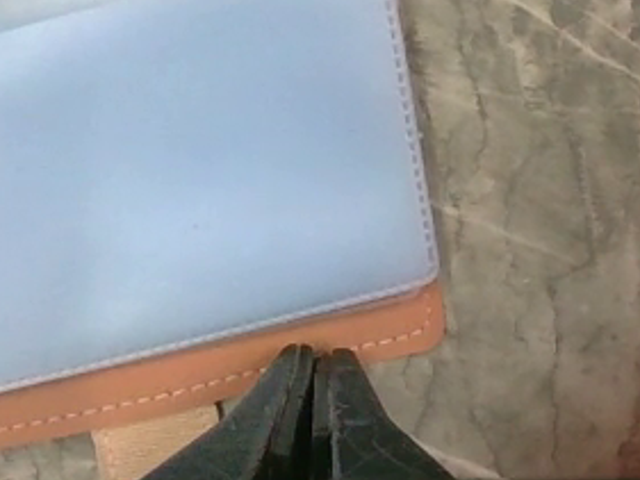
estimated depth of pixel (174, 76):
13.3 cm
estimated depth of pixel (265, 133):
13.8 cm
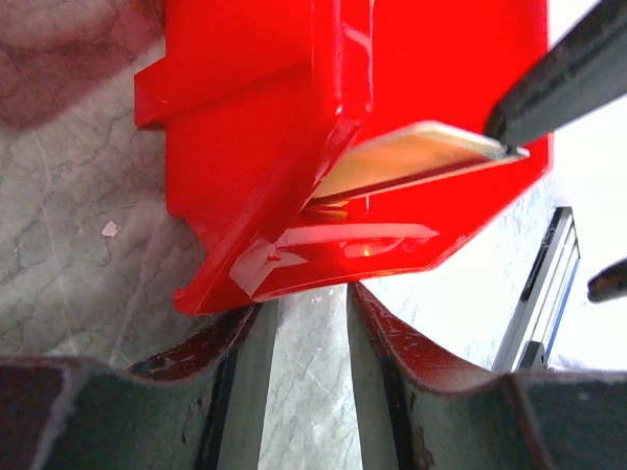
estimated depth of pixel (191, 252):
13.1 cm
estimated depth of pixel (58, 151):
10.4 cm
